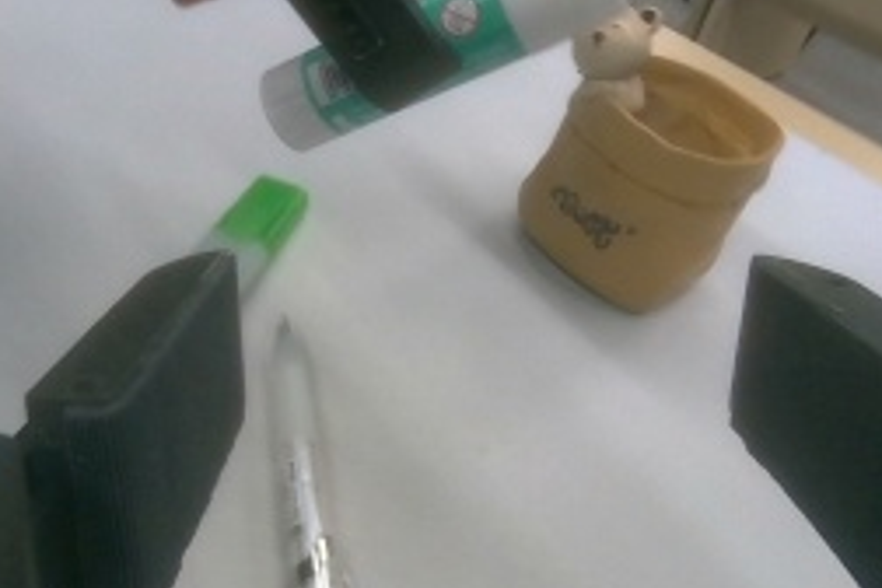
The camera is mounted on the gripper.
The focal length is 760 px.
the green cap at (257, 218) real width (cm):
2.4
